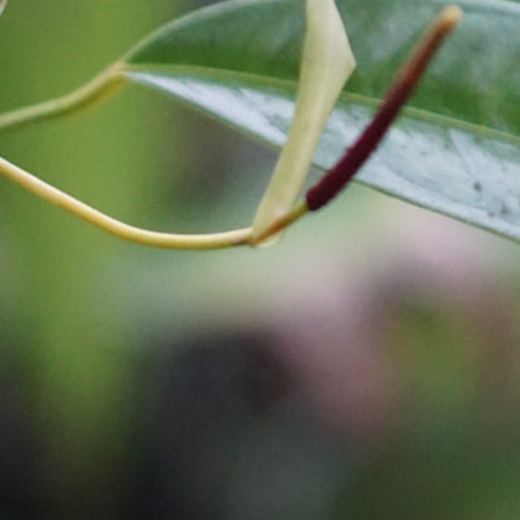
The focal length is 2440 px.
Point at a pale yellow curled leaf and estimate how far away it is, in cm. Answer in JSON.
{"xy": [312, 60], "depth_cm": 27.8}
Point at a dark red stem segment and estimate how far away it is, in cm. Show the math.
Pixel: (382, 113)
Edges: (312, 212), (458, 6)
Size in pixels = √((458 − 312)² + (212 − 6)²) = 252 px
Physical size ≈ 2.8 cm
Distance from the camera = focal length × physical size / size in pixels = 2440 × 2.8 / 252 = 27.1 cm
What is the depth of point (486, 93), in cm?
32.9
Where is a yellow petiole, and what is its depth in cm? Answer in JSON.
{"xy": [92, 210], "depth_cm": 29.0}
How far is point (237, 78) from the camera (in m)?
0.334
